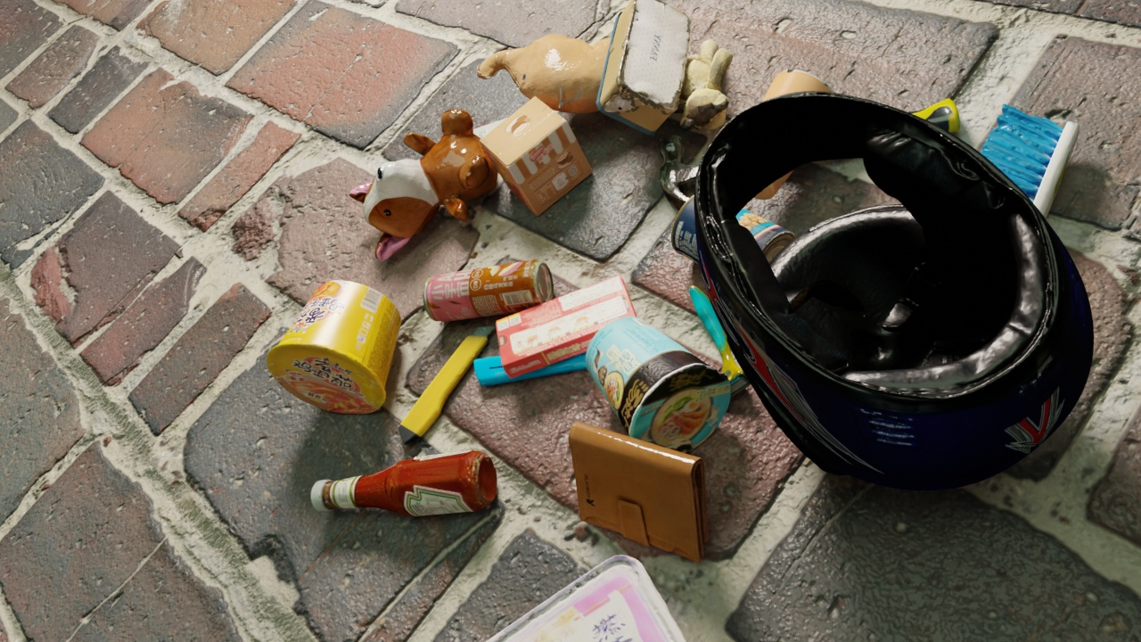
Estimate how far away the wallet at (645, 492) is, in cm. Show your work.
Opposite edges: (575, 423), (699, 561)
Real size ≈ 16.7 cm
Size in the image = sqrt((699 - 575)^2 + (561 - 423)^2) = 186 px
Focal length ≈ 820 px
Depth = focal length * real size / size in the image = 820 * 16.7 / 186 = 73.6 cm
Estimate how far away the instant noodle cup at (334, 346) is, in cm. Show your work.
Opposite edges: (267, 355), (394, 355)
Real size ≈ 14.8 cm
Size in the image = 394 - 267 = 127 px
Depth = focal length * real size / size in the image = 820 * 14.8 / 127 = 95.6 cm
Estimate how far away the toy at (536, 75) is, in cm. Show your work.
Opposite edges: (477, 69), (602, 75)
Real size ≈ 16.2 cm
Size in the image = sqrt((602 - 477)^2 + (75 - 69)^2) = 125 px
Depth = focal length * real size / size in the image = 820 * 16.2 / 125 = 106.3 cm
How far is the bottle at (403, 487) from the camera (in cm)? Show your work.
Opposite edges: (311, 502), (497, 477)
Real size ≈ 19.7 cm
Size in the image = sqrt((497 - 311)^2 + (502 - 477)^2) = 188 px
Depth = focal length * real size / size in the image = 820 * 19.7 / 188 = 85.9 cm
